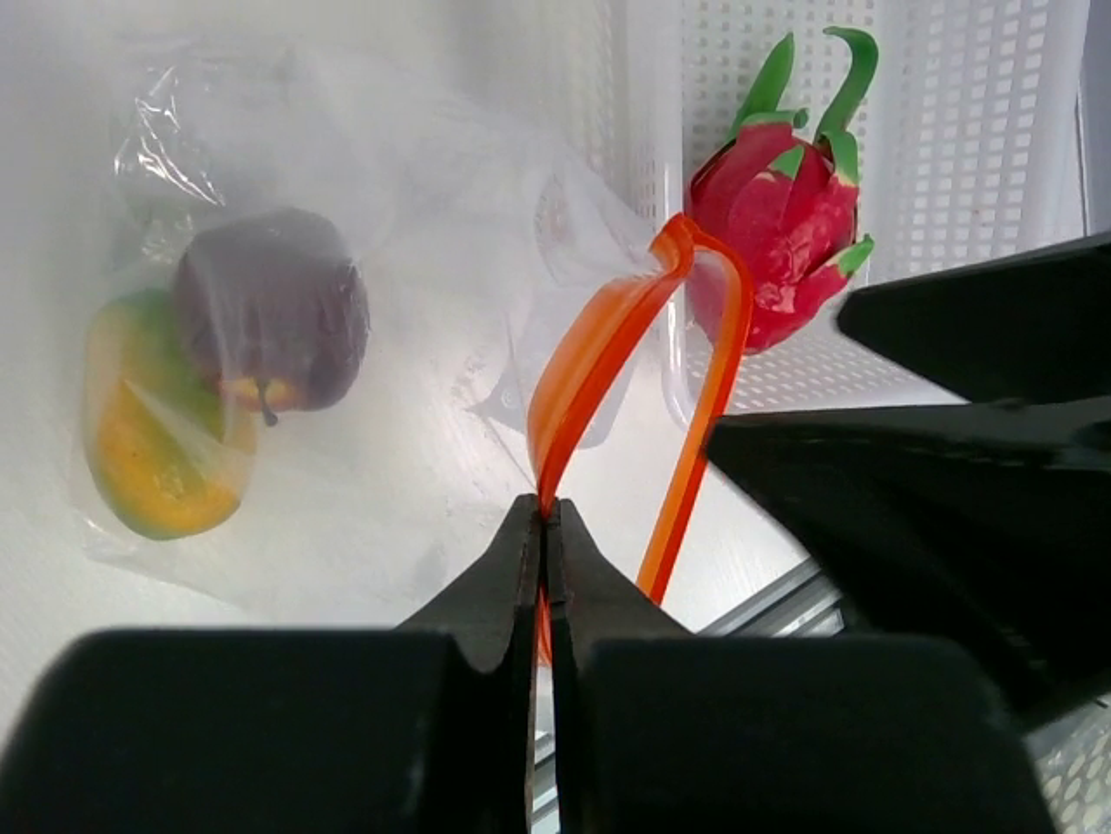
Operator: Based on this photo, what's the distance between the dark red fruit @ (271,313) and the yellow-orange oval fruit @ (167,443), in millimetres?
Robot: Close to 75 mm.
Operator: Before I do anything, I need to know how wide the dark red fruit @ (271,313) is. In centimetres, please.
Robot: I'd put it at 9.0 cm.
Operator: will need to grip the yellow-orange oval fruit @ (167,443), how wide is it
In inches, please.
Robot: It's about 2.3 in across.
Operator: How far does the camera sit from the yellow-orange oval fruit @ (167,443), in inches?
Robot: It's roughly 11.5 in from the lens.
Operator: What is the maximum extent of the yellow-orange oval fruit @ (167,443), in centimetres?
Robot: I make the yellow-orange oval fruit @ (167,443) about 10.9 cm.
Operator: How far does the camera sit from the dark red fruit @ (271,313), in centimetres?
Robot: 31.8 cm.
